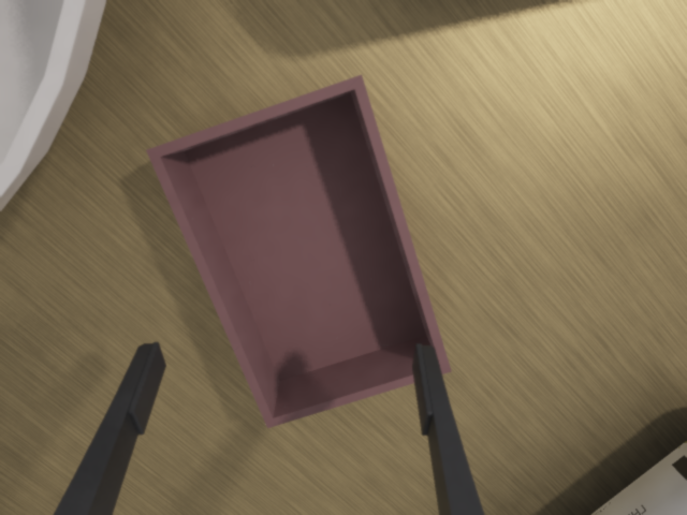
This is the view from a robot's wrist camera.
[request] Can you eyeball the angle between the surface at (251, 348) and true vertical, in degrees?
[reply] 0°.
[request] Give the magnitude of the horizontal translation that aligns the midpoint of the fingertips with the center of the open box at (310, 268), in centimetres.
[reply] 1.4 centimetres.
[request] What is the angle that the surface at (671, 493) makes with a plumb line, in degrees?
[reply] 7°.
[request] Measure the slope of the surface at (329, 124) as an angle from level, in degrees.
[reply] 0°.
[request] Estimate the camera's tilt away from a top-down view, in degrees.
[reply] 16°.
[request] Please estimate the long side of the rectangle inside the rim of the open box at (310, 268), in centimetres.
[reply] 8.3 centimetres.
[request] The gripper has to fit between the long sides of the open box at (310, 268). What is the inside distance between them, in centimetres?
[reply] 5.3 centimetres.
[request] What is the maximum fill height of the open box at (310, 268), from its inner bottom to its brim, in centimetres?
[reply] 2.2 centimetres.
